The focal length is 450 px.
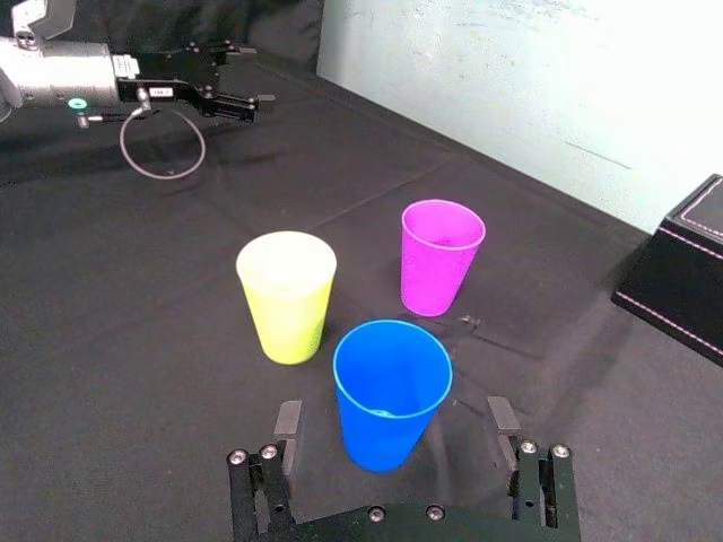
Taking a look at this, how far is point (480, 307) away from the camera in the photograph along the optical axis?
1.282 ft

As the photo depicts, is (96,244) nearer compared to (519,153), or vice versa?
(96,244)

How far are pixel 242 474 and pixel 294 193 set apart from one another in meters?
0.389

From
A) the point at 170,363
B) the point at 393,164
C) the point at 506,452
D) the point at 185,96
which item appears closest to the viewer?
the point at 506,452

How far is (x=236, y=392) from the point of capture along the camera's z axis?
0.307m

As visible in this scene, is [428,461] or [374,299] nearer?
[428,461]

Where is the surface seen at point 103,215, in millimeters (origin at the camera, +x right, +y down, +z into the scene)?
(-262, -63, 441)

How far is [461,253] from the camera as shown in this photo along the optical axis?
32.2 centimetres

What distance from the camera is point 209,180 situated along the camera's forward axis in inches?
19.87

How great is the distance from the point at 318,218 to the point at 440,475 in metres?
0.285

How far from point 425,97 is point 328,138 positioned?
17.88 inches

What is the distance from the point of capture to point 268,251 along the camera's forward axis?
30.7 cm

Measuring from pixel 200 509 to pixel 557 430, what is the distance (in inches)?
9.26

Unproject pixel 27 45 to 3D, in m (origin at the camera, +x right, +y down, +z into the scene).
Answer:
(-0.285, -0.196, 0.372)

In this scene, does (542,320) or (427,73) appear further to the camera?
(427,73)

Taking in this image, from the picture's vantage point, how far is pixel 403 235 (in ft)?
1.115

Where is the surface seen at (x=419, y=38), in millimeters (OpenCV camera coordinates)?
(112, -500, 924)

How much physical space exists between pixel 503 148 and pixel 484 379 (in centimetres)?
66.7

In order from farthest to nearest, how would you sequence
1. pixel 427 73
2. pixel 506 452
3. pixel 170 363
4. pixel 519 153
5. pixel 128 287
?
pixel 427 73
pixel 519 153
pixel 128 287
pixel 170 363
pixel 506 452

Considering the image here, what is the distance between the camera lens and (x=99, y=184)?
18.86 inches

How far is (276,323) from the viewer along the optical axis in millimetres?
289

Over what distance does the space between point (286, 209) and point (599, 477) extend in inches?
14.38

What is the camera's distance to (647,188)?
0.713 m
